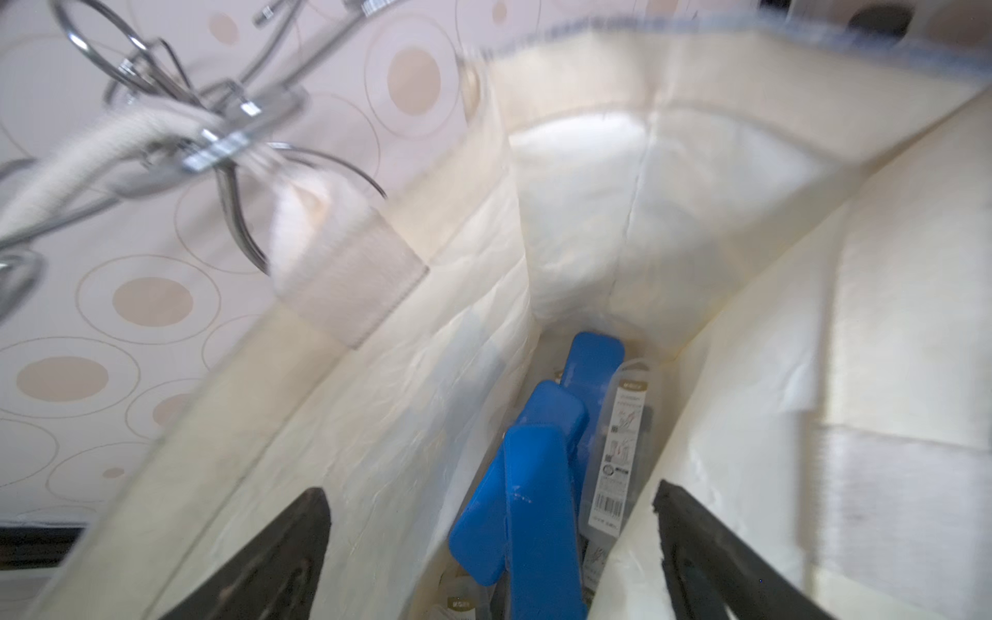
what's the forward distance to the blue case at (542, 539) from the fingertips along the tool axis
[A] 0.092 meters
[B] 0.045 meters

[A] 0.092 meters

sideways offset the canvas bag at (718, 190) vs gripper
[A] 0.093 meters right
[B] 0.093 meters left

[A] 0.093 meters right

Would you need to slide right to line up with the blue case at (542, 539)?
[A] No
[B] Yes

[B] Yes

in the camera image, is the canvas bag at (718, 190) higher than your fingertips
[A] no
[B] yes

[B] yes

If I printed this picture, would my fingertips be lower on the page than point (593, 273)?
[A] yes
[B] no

[A] yes

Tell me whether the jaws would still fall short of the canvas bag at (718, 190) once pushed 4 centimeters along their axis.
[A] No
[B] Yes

[B] Yes

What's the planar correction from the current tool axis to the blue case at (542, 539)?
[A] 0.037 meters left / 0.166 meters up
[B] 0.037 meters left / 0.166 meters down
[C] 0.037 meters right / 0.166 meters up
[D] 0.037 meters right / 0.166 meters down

[D] 0.037 meters right / 0.166 meters down

